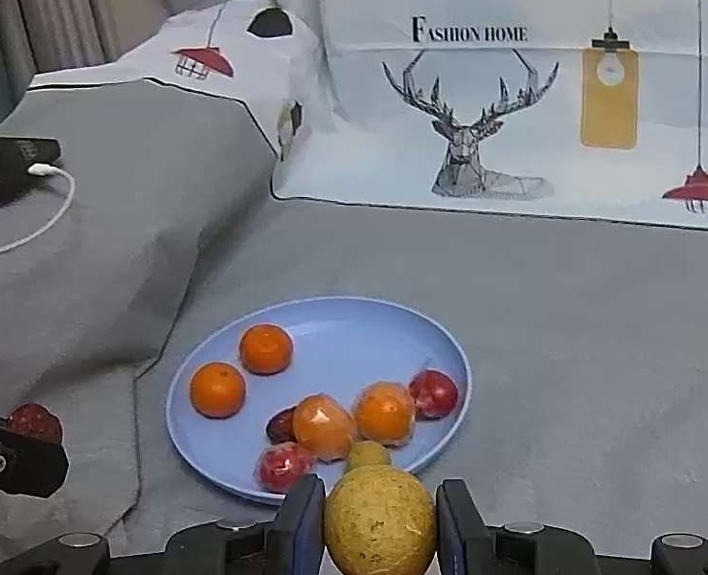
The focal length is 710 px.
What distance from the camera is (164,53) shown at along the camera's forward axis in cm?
68.7

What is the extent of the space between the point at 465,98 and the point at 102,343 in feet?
1.579

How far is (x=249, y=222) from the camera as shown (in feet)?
2.250

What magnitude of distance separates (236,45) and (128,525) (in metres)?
0.525

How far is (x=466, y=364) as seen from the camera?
1.471 ft

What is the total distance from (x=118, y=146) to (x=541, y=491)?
0.404 m

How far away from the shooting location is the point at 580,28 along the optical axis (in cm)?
69.8

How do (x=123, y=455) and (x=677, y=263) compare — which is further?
(x=677, y=263)

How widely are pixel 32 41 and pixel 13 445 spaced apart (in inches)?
38.21

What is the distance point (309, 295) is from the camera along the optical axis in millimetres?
583

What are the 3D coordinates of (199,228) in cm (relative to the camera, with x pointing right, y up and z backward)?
(-12.2, 4.8, -56.0)

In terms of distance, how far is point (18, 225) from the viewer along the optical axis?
445 mm

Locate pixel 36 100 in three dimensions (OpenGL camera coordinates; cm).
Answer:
(-30.0, 17.9, -61.6)

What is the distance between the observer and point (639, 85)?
2.258ft

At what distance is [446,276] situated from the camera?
59.0 cm

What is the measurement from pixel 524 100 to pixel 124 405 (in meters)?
0.516

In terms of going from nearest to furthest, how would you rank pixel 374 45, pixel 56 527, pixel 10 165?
pixel 56 527
pixel 10 165
pixel 374 45

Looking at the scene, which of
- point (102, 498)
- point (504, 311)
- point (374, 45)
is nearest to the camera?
point (102, 498)

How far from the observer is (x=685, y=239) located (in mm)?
592

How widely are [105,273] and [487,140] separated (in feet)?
1.451

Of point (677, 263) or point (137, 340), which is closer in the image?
point (137, 340)

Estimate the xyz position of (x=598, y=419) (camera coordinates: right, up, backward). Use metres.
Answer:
(0.153, -0.082, -0.426)

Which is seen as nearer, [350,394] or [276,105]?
[350,394]
